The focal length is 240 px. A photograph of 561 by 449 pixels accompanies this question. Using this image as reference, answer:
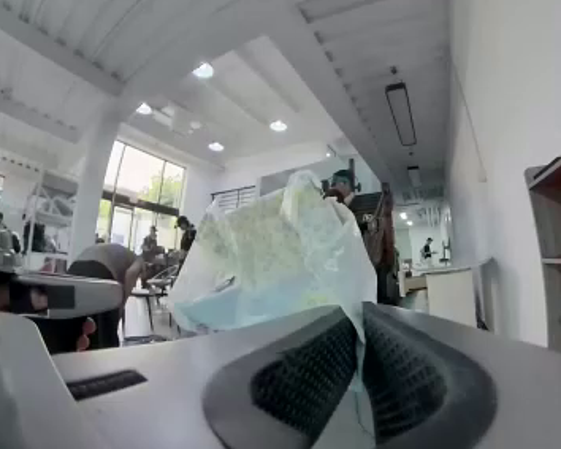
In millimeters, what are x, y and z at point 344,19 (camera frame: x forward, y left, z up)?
(1462, -410, 1639)

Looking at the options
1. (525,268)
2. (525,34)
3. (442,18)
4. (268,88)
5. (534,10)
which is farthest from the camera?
(268,88)

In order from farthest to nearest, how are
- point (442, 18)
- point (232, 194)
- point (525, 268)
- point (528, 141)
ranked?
1. point (232, 194)
2. point (442, 18)
3. point (525, 268)
4. point (528, 141)

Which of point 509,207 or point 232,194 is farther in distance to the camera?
point 232,194

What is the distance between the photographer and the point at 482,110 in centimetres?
103.0

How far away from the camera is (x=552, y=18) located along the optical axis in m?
0.206

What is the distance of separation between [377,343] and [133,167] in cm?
642.0

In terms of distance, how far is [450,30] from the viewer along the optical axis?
49.20 inches

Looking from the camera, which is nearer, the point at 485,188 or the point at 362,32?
the point at 485,188

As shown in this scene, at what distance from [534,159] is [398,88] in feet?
5.076

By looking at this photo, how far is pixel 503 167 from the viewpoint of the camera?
88.4 cm

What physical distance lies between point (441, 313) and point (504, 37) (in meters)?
1.560

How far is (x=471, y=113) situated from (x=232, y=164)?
4.976 metres

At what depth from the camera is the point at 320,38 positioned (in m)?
1.704

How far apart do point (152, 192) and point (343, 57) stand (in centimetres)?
532.8

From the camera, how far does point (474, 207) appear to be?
1.746 m

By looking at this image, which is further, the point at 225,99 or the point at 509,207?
the point at 225,99

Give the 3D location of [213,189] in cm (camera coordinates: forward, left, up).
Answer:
(575.0, 159.3, 78.5)

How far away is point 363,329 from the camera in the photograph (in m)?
0.103

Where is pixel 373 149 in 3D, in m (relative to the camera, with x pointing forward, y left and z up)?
(3.514, -1.459, 1.200)

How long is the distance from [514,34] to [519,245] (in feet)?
3.231

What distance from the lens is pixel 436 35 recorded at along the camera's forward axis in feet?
4.473

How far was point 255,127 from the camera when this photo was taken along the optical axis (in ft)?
14.100
